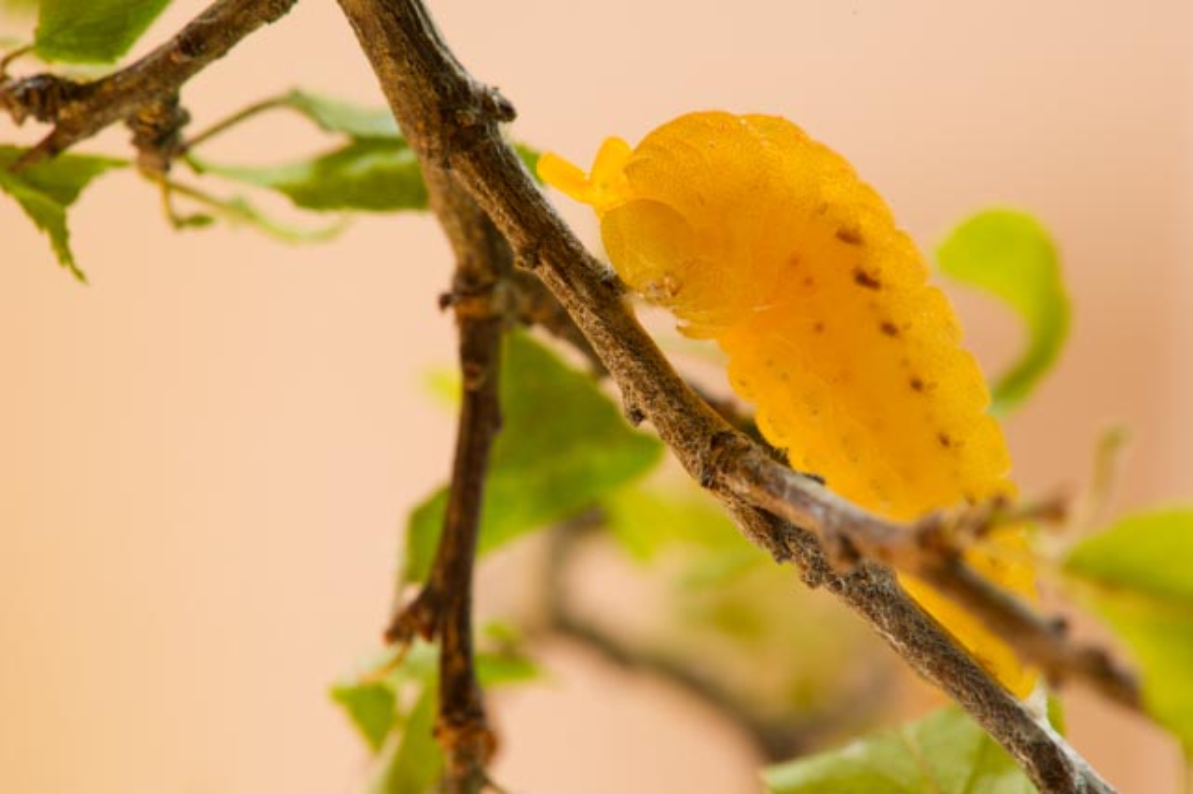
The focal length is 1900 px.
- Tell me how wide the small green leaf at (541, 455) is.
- 0.7 cm
